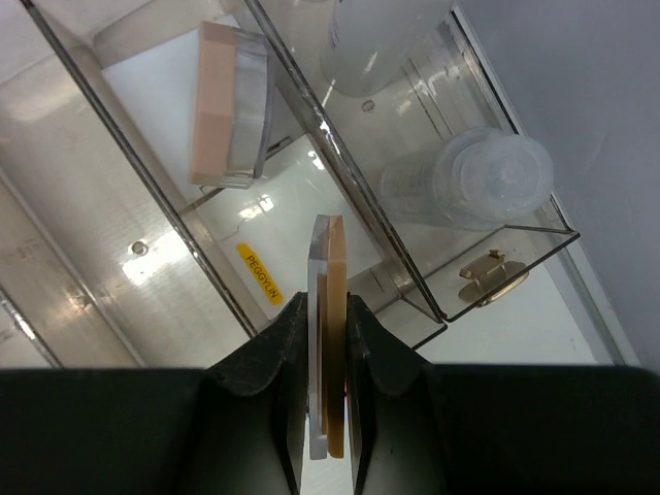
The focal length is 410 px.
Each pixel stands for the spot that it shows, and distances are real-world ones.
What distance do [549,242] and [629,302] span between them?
6.14 inches

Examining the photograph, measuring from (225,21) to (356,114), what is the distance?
0.086m

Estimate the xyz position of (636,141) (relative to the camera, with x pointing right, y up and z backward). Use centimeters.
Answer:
(17.9, 6.0, -23.1)

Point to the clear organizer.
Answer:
(309, 113)

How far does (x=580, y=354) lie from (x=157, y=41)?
1.093 feet

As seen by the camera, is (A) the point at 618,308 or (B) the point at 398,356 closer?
(B) the point at 398,356

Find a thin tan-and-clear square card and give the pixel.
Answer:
(328, 258)

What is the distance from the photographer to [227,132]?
0.153 meters

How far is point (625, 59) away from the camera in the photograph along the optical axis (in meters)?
0.211

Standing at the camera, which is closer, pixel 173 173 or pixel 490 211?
pixel 490 211

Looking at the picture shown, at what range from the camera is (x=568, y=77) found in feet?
0.808

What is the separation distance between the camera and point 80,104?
8.68 inches

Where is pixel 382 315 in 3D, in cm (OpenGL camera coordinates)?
(3.5, -4.3, -25.4)

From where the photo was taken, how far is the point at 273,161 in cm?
20.0

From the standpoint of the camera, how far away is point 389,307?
0.834ft

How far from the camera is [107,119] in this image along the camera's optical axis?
17.0 centimetres

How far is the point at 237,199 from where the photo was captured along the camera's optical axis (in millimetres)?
209

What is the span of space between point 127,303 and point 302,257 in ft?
0.351

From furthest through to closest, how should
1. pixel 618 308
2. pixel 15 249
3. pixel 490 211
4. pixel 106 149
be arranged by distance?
pixel 618 308 → pixel 106 149 → pixel 15 249 → pixel 490 211
